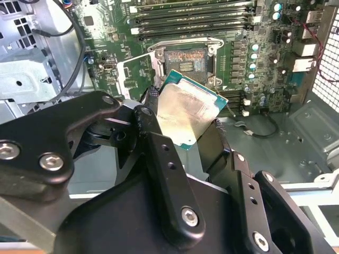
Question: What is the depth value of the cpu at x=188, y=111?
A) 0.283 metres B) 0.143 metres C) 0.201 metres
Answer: B

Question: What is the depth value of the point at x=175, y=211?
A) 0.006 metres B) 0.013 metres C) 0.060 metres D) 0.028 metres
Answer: C

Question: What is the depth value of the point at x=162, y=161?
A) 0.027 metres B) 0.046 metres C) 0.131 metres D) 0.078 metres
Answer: D

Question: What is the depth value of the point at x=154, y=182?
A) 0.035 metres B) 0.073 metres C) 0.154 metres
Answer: B

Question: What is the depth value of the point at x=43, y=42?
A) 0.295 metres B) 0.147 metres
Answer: A

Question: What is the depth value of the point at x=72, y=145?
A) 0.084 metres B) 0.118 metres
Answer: A

